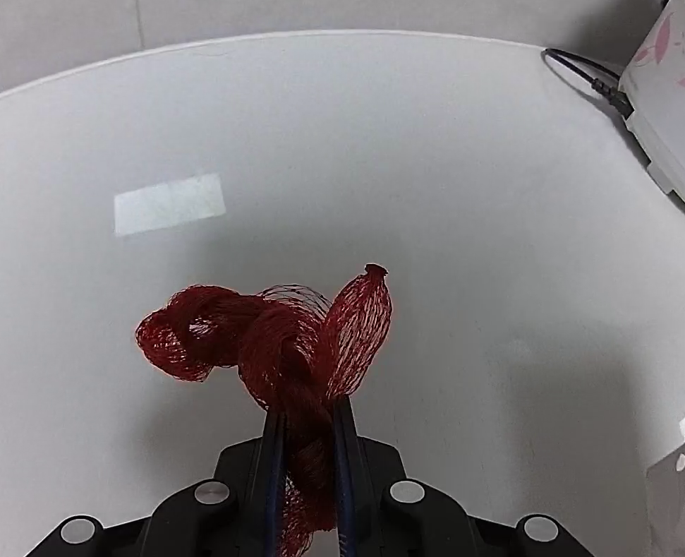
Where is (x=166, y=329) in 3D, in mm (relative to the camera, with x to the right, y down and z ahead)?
(-40, 11, 92)

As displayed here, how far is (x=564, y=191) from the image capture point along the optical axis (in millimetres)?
292

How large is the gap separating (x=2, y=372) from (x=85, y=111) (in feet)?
0.610

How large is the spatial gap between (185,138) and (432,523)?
251 millimetres

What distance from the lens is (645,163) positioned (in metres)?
0.350

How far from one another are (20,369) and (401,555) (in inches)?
7.72

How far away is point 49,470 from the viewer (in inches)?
5.80

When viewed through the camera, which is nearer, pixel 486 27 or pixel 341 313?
pixel 341 313

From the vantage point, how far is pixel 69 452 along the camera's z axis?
15.4 centimetres

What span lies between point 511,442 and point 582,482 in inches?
2.11

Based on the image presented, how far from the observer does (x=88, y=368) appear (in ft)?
0.569

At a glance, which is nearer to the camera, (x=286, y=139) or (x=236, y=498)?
(x=236, y=498)

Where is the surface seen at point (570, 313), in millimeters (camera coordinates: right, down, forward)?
(140, 19, 239)

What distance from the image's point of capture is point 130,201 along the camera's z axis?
0.722 ft

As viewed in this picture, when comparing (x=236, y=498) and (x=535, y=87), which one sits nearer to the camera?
(x=236, y=498)

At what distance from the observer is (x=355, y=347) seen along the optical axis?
11.3cm

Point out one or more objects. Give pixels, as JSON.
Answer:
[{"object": "crumpled red mesh net bag", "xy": [272, 344]}]

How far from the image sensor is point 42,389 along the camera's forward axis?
6.44 inches
